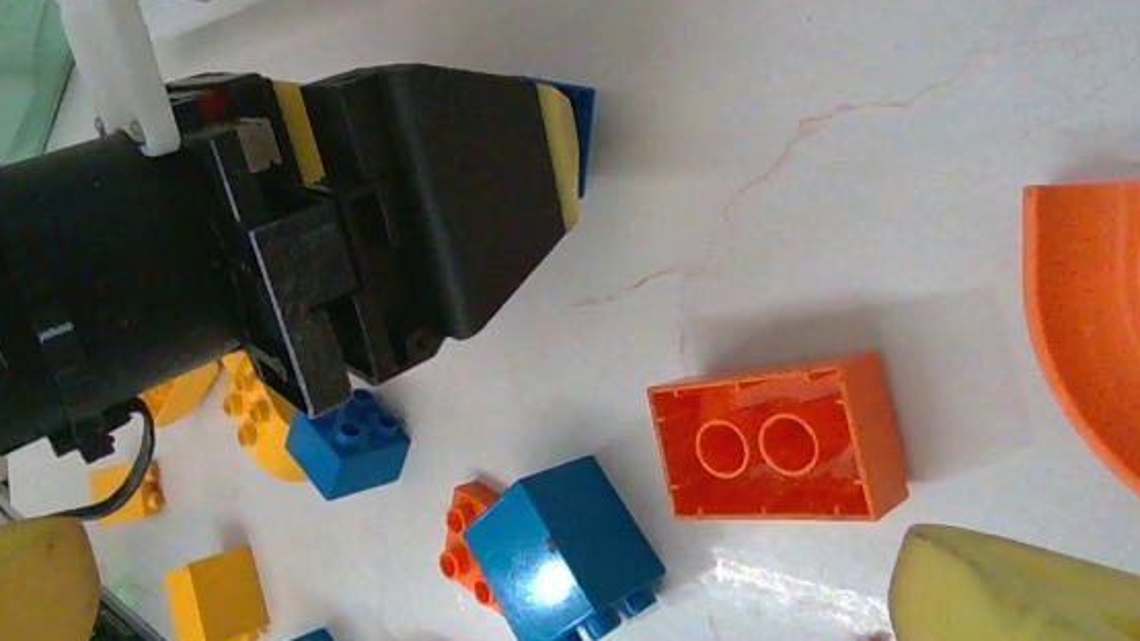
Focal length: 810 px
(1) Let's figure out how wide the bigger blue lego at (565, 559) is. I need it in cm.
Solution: ~4.3 centimeters.
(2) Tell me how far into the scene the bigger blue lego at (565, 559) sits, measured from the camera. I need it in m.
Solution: ~0.204 meters.
